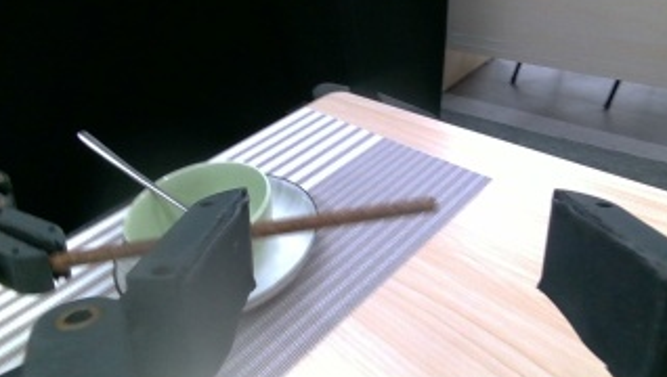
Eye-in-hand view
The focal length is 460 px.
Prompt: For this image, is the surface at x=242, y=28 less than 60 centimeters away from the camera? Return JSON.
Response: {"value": false}

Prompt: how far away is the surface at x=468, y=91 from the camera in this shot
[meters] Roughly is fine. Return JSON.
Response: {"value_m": 2.01}

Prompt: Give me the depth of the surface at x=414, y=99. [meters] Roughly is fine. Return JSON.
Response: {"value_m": 1.63}

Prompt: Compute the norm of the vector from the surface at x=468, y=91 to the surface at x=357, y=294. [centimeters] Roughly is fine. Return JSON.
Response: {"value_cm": 182}

